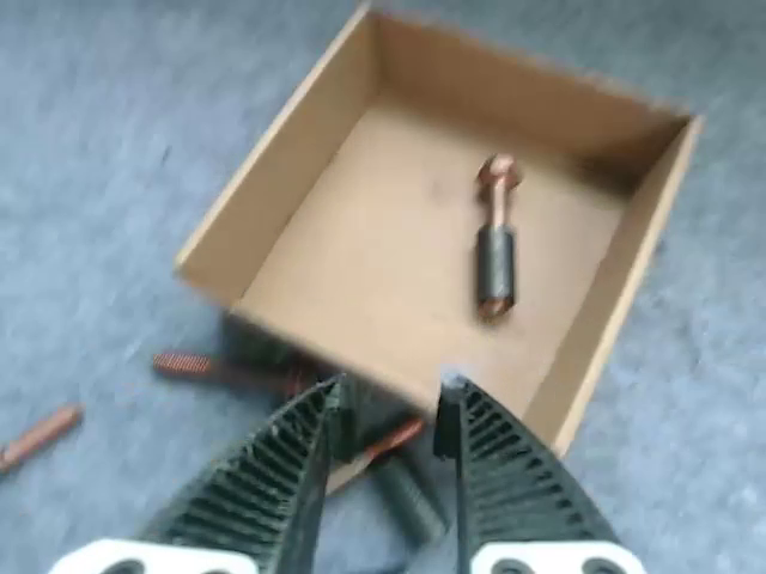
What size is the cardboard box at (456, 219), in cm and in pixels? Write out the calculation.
Actual span: about 15.3 cm
Edges: (262, 138), (633, 293)
Span in the image = sqrt((633 - 262)^2 + (293 - 138)^2) = 402 px
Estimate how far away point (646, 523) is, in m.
0.212
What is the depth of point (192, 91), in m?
0.296
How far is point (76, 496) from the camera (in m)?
0.227
